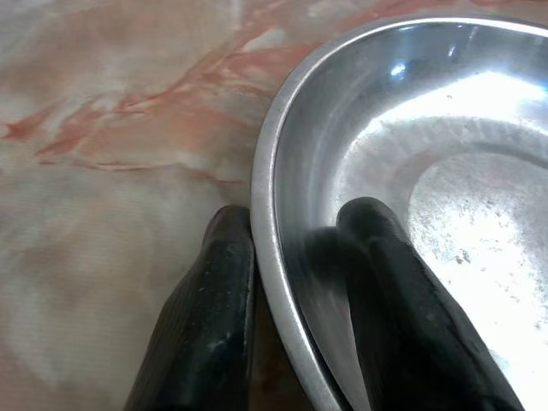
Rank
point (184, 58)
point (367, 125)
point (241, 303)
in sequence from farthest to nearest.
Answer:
1. point (184, 58)
2. point (367, 125)
3. point (241, 303)

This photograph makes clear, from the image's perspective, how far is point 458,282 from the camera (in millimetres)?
109

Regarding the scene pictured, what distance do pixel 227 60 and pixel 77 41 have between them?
7.3 cm

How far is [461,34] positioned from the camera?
5.92 inches

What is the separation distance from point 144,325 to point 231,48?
0.458ft

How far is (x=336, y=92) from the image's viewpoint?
0.136 meters

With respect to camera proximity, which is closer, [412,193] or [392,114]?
[412,193]

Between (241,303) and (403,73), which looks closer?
(241,303)

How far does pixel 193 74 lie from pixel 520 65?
149mm

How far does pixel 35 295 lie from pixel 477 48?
0.636 ft

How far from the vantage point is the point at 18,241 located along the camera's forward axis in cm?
10.8

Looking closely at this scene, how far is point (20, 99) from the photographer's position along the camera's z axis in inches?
5.61

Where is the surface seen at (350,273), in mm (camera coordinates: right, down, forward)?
(18, 16, 84)

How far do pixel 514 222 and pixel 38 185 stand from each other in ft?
0.556

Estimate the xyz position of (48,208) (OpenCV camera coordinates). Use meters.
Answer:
(-0.077, 0.001, 0.116)

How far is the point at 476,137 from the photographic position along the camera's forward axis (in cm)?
15.0

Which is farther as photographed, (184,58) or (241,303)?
(184,58)

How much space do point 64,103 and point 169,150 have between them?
0.173 feet

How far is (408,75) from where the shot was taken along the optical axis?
151 mm

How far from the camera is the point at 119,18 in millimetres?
182

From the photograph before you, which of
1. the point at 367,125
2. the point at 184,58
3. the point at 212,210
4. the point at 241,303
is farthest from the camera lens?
the point at 184,58

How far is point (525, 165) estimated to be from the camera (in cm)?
14.3

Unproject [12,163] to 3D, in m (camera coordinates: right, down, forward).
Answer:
(-0.096, -0.015, 0.125)
